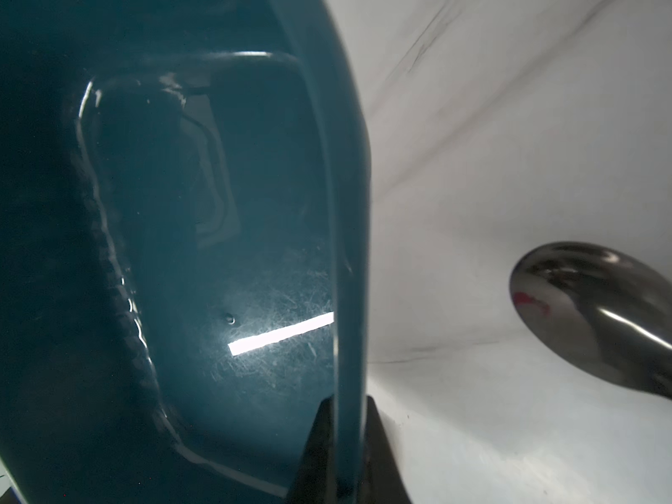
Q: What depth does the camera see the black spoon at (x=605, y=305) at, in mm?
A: The camera is separated from the black spoon at (x=605, y=305) by 87 millimetres.
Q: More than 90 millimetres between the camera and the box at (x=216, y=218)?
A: yep
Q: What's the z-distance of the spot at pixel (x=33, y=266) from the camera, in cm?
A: The range from the camera to the spot at pixel (x=33, y=266) is 12.9 centimetres.
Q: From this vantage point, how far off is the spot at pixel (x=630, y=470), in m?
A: The range from the camera to the spot at pixel (x=630, y=470) is 0.089 metres.
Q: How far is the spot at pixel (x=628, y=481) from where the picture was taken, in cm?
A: The camera sees the spot at pixel (x=628, y=481) at a depth of 8.9 centimetres.
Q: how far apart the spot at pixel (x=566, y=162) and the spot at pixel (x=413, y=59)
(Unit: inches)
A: As the crow flies, the spot at pixel (x=566, y=162) to the spot at pixel (x=413, y=59) is 3.6 inches.
